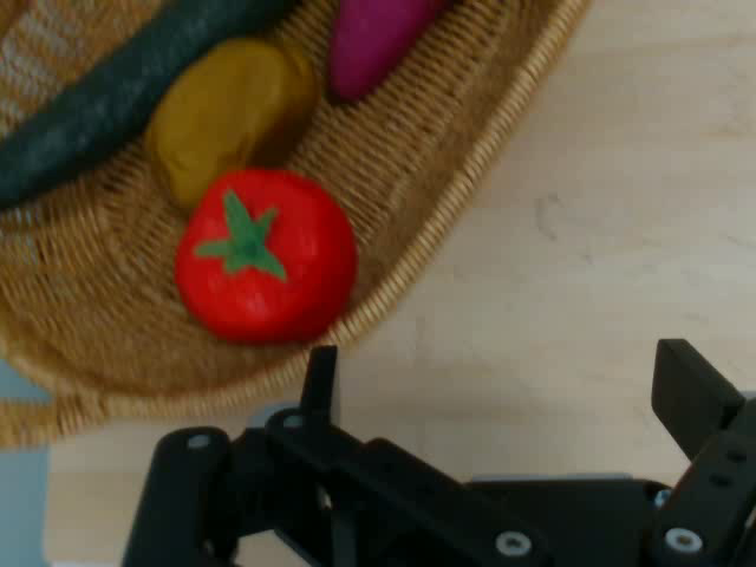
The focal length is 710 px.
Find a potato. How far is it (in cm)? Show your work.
Position in the image: (230, 112)
Edges: (154, 163), (305, 56)
Span in the image = √((305 − 154)² + (163 − 56)²) = 185 px
Actual span ≈ 8.0 cm
Distance = focal length × actual span / span in the image = 710 × 8.0 / 185 = 30.7 cm
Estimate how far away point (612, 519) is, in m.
0.110
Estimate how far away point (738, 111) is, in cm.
30.2
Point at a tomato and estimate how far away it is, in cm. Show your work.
Position in the image: (266, 254)
Edges: (177, 256), (356, 256)
Span in the image = 356 − 177 = 179 px
Actual span ≈ 7.2 cm
Distance = focal length × actual span / span in the image = 710 × 7.2 / 179 = 28.6 cm
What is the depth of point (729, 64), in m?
0.309
